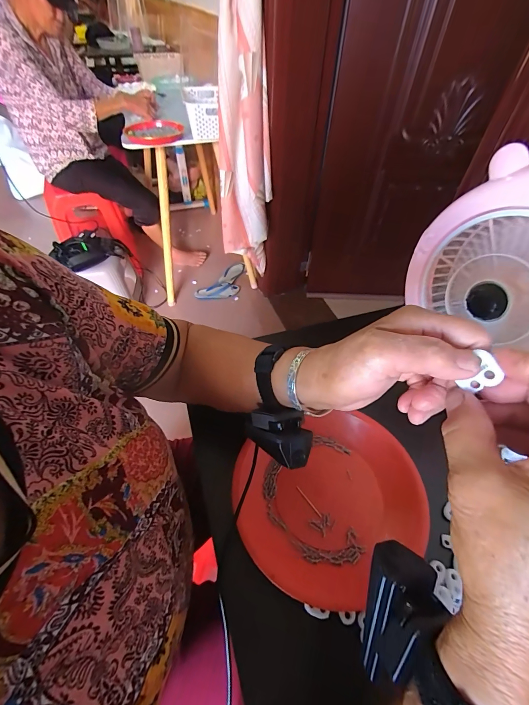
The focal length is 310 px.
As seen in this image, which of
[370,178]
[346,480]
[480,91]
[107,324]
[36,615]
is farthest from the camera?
[370,178]

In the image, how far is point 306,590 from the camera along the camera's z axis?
10.63 inches

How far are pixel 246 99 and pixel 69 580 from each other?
4.148 ft

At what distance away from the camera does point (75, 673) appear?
16.5 centimetres

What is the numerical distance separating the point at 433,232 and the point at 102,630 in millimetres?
493

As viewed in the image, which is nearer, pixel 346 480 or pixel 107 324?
pixel 107 324

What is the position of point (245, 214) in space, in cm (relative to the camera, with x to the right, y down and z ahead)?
(-8.2, -57.8, 129.7)

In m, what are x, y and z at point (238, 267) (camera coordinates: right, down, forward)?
(-0.159, -0.523, 1.896)

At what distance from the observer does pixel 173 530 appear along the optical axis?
289 mm

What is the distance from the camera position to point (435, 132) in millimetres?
1181

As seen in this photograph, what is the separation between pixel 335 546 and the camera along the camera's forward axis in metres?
0.310

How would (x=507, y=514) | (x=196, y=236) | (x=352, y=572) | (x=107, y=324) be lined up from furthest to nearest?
(x=196, y=236) → (x=352, y=572) → (x=107, y=324) → (x=507, y=514)

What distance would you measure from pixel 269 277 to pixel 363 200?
23.45 inches

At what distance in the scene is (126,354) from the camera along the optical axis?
0.924 feet

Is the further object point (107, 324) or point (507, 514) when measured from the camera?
point (107, 324)

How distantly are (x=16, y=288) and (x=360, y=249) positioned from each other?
1649 millimetres

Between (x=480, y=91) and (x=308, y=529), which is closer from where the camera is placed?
(x=308, y=529)

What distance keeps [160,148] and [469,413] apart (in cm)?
141.1

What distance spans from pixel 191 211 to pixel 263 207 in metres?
1.246

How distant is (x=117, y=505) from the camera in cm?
23.0

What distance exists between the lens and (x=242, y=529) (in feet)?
0.979

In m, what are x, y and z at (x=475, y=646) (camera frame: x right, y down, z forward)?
(0.091, 0.126, 0.133)

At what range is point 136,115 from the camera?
1339 millimetres
